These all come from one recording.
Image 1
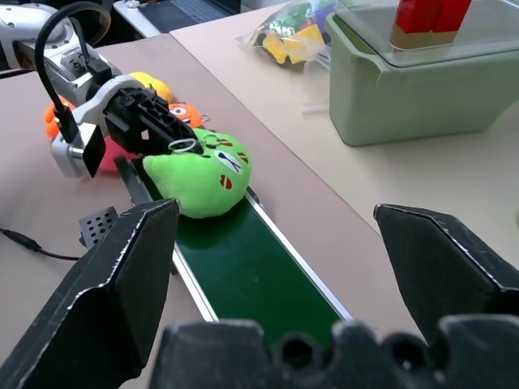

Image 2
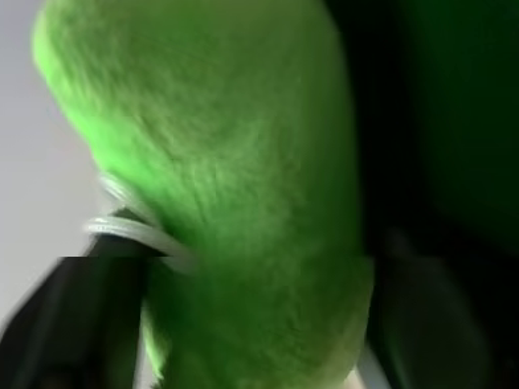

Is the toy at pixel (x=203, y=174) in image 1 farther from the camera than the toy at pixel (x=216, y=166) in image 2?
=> yes
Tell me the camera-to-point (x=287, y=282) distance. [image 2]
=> 8.4 cm
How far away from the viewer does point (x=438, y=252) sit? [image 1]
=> 7.1 cm
